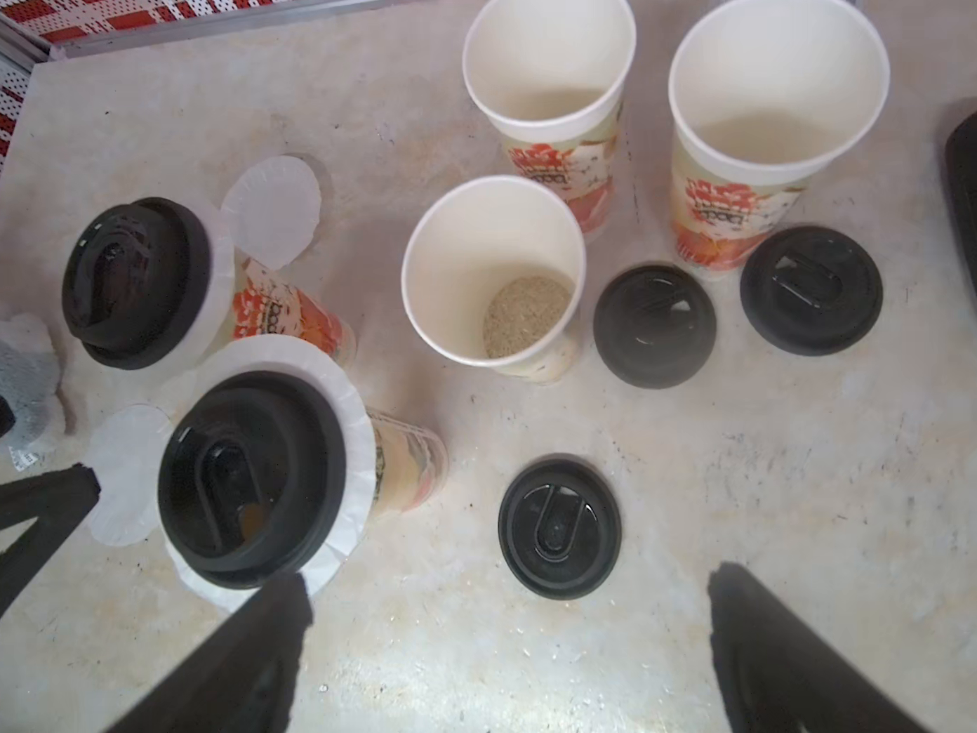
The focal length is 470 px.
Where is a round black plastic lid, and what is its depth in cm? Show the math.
Position in the image: (556, 513)
Edge pixels: (498, 529), (620, 529)
Size in pixels = 620 - 498 = 122 px
Actual size ~ 8.7 cm
Depth = focal length * actual size / size in pixels = 470 * 8.7 / 122 = 33.5 cm
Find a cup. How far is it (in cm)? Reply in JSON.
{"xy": [551, 39], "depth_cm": 26.8}
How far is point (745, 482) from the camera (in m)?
0.330
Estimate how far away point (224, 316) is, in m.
0.260
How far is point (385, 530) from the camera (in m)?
0.379
